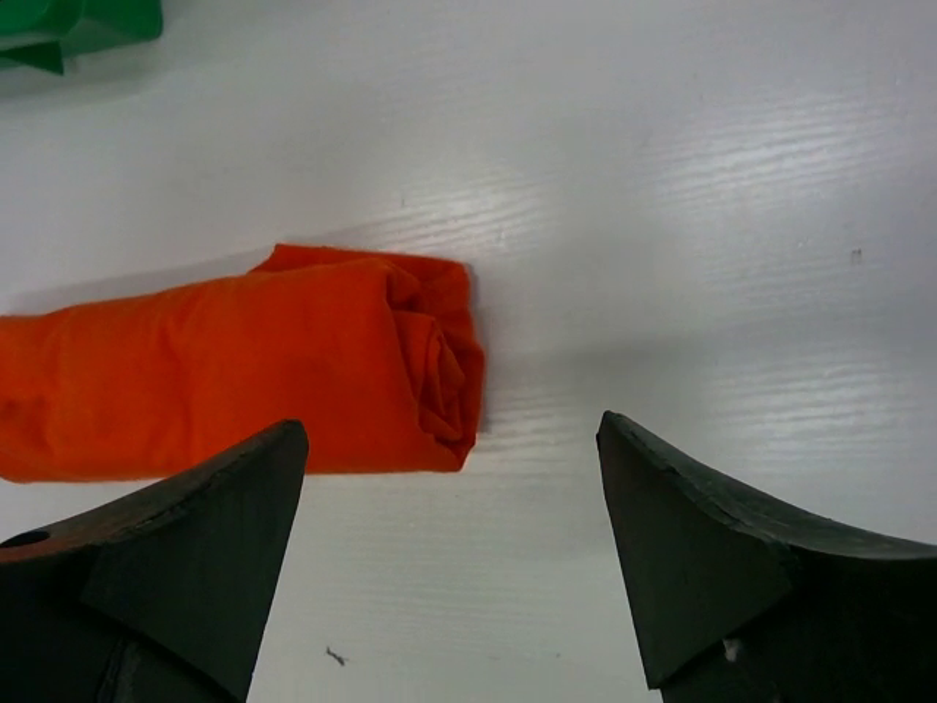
the cloth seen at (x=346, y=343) lateral displacement relative to the gripper:
4 cm left.
the cloth distance along gripper axis:
5 cm.
